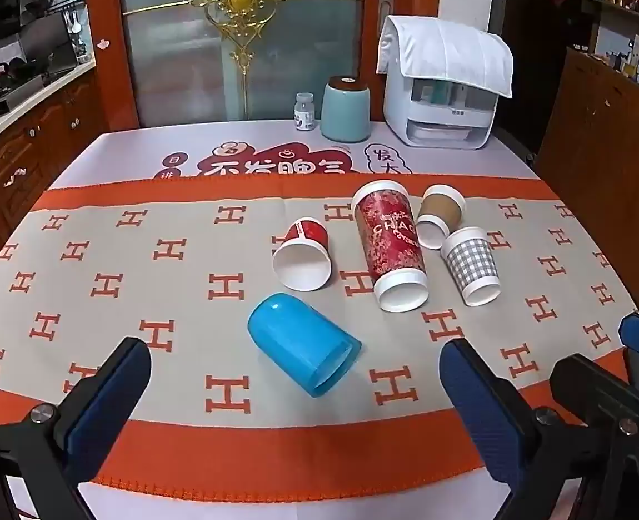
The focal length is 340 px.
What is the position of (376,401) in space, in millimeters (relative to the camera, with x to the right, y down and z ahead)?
(57, 139, 313)

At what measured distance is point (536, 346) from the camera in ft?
1.18

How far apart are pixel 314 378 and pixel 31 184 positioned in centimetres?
162.6

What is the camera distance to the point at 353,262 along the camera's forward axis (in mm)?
448

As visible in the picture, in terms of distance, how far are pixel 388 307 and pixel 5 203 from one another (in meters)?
1.50

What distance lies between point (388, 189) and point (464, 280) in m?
0.15

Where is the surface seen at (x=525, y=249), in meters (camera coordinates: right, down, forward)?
(0.338, -0.013, 0.488)

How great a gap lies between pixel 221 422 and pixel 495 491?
0.28 m

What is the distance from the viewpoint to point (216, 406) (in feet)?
0.97

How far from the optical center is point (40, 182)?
1.20 metres

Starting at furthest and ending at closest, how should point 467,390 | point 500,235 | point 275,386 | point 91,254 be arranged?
point 500,235
point 91,254
point 275,386
point 467,390

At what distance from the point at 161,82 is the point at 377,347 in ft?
2.58

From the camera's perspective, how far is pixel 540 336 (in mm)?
371

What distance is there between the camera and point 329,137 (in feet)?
2.32

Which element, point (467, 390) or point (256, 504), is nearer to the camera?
point (467, 390)

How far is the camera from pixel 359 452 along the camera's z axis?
0.903 ft

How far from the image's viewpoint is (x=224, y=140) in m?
0.69

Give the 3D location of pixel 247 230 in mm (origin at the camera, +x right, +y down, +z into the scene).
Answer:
(-102, -42, 480)

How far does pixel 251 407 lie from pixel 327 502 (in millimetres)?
116

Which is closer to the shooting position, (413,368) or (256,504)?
(256,504)

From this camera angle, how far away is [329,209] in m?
0.53

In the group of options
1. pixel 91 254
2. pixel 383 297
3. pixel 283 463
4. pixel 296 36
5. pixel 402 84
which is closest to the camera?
pixel 283 463

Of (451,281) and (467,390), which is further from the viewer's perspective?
(451,281)
